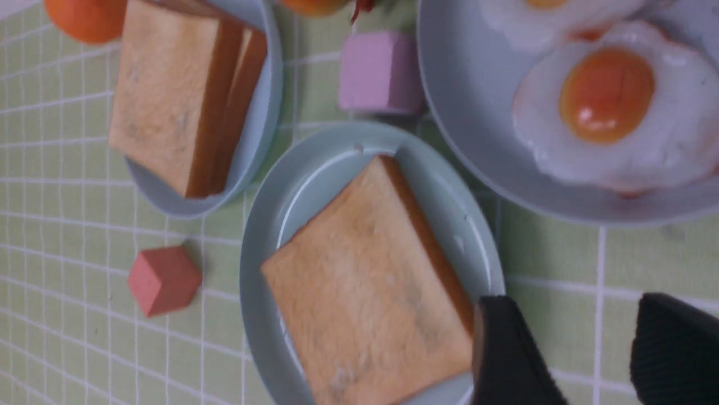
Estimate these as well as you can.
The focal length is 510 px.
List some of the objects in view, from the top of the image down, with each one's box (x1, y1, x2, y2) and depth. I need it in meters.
gray plate: [418, 0, 719, 226]; 0.261 m
light blue plate: [126, 0, 283, 219]; 0.358 m
toast bread slice: [108, 0, 244, 197]; 0.357 m
fried egg: [512, 21, 719, 194]; 0.215 m
toast bread slice: [212, 27, 268, 190]; 0.345 m
pink cube: [339, 32, 424, 115]; 0.259 m
gray plate: [240, 123, 505, 405]; 0.332 m
toast bread slice: [262, 156, 473, 405]; 0.280 m
pink cube: [128, 246, 202, 318]; 0.380 m

